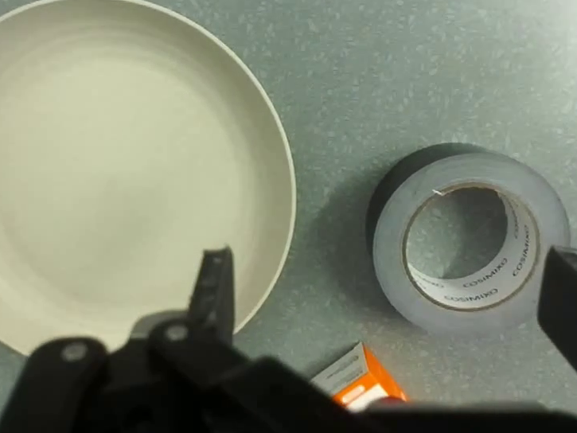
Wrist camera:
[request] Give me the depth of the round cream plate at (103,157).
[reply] Looks like 40.0 centimeters.
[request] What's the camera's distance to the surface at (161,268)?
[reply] I'd say 41.7 centimeters.
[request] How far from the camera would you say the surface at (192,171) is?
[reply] Around 40.1 centimeters.
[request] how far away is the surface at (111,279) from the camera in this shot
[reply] Around 42.0 centimeters.
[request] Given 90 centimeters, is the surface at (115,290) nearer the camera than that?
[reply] Yes.
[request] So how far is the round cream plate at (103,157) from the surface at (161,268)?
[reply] My estimate is 8.8 centimeters.
